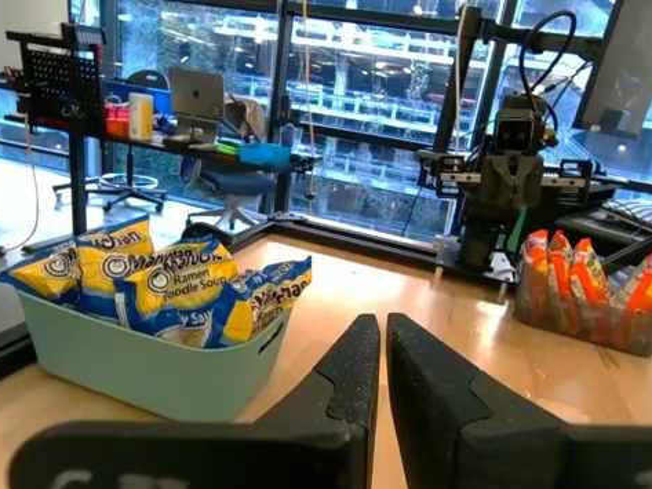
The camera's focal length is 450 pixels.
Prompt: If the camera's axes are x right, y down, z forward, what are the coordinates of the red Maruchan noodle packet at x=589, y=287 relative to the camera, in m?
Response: (0.331, 0.046, 0.584)

